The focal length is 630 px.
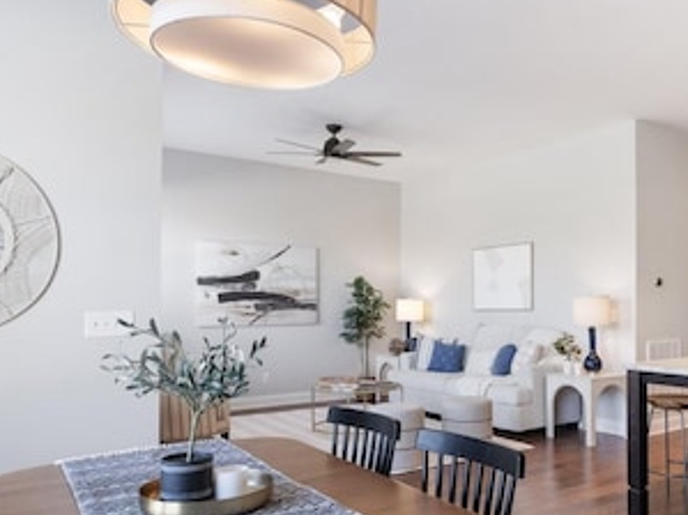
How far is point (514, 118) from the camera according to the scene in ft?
19.4

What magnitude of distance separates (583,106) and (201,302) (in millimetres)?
4846

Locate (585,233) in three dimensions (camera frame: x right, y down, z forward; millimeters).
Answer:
(2508, -249, 6176)

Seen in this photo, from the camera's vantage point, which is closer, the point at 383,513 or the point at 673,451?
the point at 383,513

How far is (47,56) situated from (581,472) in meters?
4.16

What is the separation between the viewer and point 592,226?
20.0ft

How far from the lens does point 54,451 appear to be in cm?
331

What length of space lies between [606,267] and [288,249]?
407 cm

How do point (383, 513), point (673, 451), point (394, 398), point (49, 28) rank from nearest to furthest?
point (383, 513) → point (49, 28) → point (673, 451) → point (394, 398)

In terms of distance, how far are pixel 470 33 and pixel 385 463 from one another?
9.90 ft

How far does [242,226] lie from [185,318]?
1297 millimetres

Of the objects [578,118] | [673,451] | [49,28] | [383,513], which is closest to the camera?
[383,513]

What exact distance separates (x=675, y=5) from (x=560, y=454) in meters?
3.45

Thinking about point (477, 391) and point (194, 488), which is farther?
point (477, 391)

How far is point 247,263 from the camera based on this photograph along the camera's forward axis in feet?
26.5

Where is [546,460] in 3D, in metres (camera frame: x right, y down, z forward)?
(1.64, 1.65, 4.73)

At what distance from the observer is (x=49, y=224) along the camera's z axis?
3.38m

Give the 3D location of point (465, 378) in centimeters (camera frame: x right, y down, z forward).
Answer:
(129, 126, 631)

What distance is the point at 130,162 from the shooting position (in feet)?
11.7

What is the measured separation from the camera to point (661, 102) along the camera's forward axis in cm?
515

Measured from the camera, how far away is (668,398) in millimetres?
3882

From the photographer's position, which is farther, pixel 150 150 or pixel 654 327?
pixel 654 327

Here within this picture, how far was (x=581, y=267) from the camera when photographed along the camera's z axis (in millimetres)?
6211
